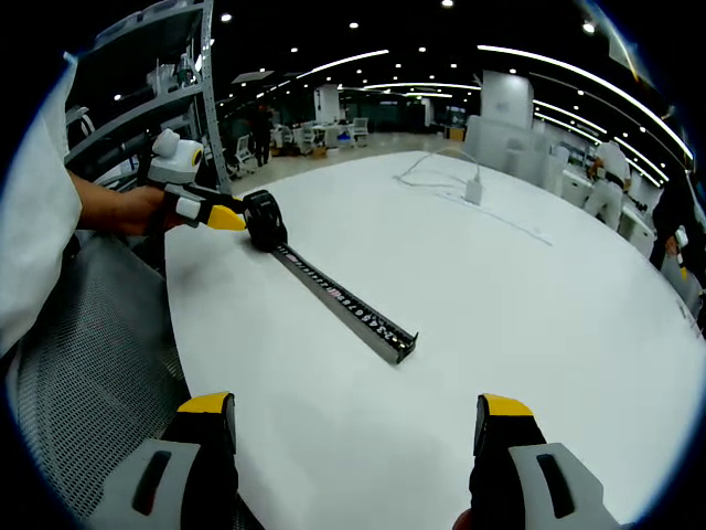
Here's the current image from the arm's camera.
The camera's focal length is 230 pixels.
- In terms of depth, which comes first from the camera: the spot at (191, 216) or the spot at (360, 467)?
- That would be the spot at (360, 467).
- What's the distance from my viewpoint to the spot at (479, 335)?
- That's 208 mm.
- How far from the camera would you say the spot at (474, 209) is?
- Estimated at 433 mm.
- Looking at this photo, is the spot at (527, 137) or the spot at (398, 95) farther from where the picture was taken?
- The more distant is the spot at (398, 95).
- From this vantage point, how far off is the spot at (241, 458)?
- The depth is 123 mm.
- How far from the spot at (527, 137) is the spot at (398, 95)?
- Roughly 5036 mm.
